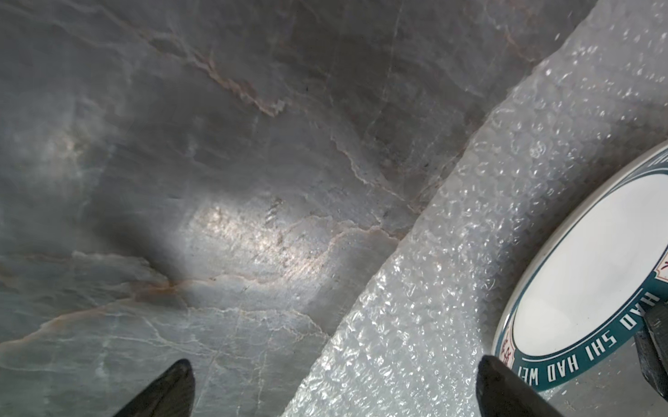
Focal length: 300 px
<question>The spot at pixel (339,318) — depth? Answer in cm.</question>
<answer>13.8 cm.</answer>
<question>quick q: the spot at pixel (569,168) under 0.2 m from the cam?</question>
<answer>Yes.</answer>
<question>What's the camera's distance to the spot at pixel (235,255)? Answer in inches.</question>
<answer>The spot at pixel (235,255) sits about 4.2 in away.</answer>
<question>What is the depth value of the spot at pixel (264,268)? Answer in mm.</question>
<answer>The spot at pixel (264,268) sits about 112 mm away.</answer>
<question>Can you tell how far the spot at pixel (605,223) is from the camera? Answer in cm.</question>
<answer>17.8 cm or so.</answer>
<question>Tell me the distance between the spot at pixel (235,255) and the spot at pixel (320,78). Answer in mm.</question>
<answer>Estimated: 61 mm.</answer>
